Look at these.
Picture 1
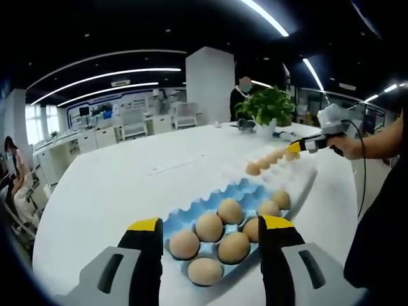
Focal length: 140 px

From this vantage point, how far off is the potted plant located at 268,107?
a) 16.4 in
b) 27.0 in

b

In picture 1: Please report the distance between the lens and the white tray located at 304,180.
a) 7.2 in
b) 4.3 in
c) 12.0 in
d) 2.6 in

c

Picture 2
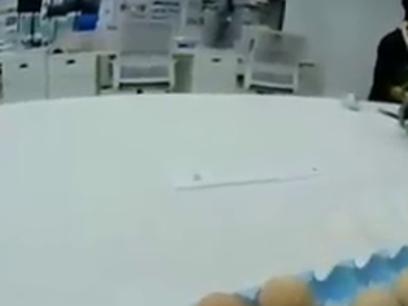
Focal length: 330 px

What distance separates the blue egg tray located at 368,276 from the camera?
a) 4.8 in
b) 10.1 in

b

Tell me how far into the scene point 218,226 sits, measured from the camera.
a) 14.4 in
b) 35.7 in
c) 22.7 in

a

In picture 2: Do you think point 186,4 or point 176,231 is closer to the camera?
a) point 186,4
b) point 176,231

b

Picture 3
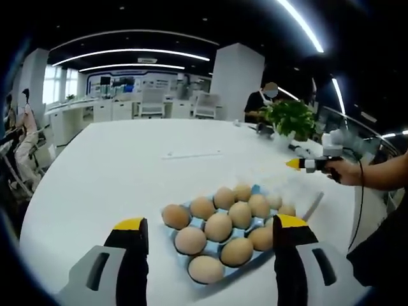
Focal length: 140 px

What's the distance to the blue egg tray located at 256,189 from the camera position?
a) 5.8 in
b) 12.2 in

b

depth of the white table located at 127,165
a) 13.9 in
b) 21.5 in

a

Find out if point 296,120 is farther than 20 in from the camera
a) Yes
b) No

a

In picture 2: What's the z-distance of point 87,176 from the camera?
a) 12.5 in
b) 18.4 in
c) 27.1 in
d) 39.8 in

b

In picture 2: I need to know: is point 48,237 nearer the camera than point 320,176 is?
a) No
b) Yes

b

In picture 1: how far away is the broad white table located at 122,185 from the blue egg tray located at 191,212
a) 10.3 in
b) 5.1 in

a

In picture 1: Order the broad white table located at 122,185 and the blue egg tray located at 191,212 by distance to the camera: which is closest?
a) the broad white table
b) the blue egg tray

b

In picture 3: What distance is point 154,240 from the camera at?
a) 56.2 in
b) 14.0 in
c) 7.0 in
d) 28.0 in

c

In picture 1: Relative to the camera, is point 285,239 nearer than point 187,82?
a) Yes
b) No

a

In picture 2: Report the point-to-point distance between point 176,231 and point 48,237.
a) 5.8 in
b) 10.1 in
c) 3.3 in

a

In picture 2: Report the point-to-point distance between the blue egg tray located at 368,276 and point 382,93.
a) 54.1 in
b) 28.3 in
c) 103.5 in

a

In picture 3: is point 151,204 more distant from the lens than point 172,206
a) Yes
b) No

a

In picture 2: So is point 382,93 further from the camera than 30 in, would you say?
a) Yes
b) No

a

